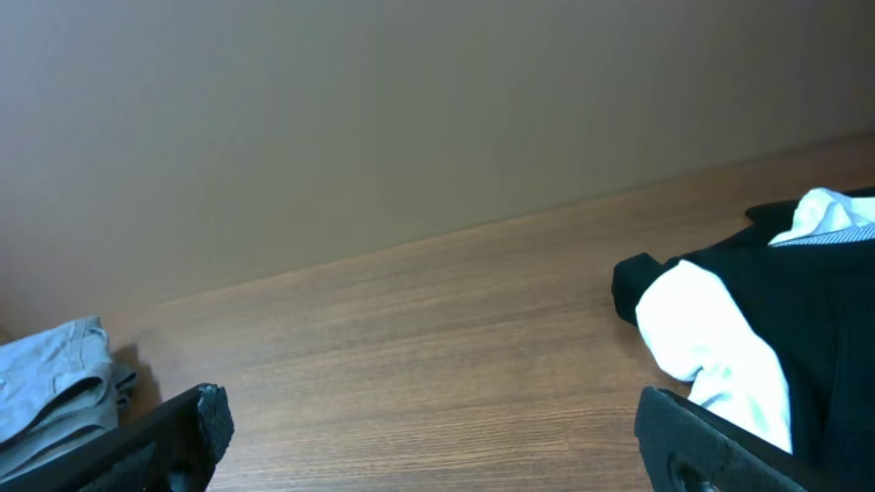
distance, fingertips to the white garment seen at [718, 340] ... 265 millimetres
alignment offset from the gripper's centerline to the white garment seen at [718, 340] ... 182 millimetres to the right / 103 millimetres down
